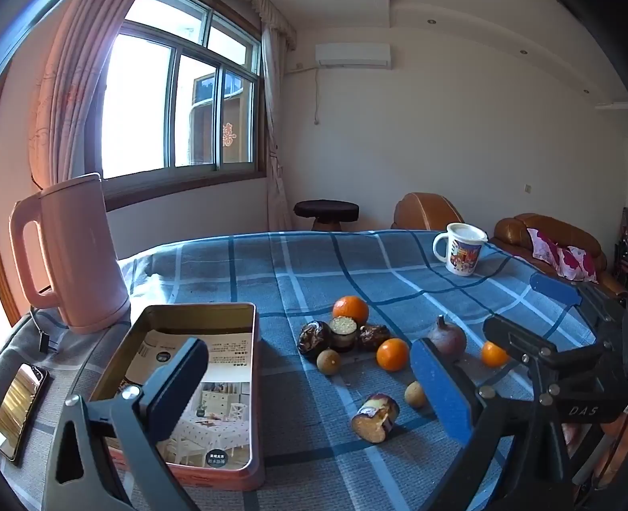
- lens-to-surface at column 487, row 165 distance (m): 2.04
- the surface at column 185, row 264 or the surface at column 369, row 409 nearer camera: surface at column 369, row 409
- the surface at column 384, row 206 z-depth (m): 2.51
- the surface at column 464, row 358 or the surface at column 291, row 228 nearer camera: surface at column 464, row 358
